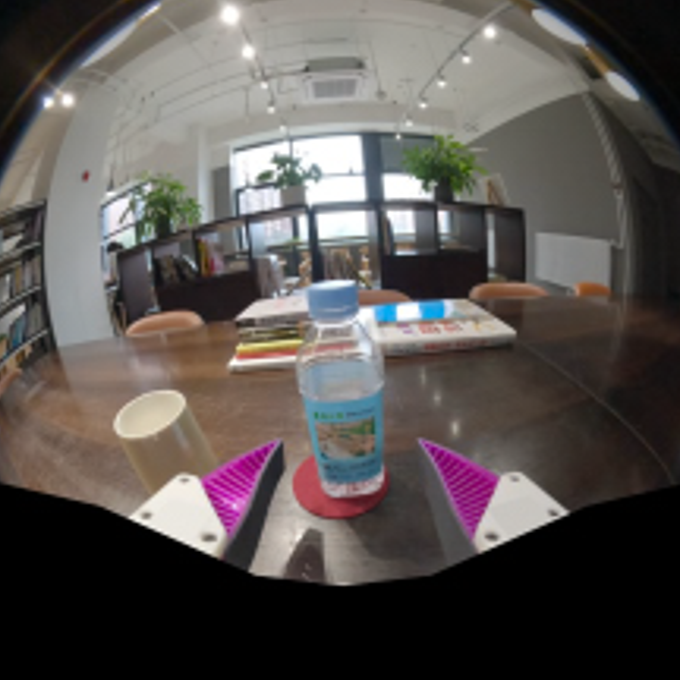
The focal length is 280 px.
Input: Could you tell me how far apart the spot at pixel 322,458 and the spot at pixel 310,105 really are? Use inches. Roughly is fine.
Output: About 255 in.
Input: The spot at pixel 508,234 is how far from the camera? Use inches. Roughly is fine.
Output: About 68 in.
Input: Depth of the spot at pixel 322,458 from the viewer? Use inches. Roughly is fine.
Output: About 8 in.
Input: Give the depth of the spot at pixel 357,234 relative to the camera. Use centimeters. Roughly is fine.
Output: About 563 cm.
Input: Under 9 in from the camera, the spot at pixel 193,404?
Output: No.
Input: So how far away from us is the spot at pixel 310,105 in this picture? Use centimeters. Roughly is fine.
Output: About 418 cm.
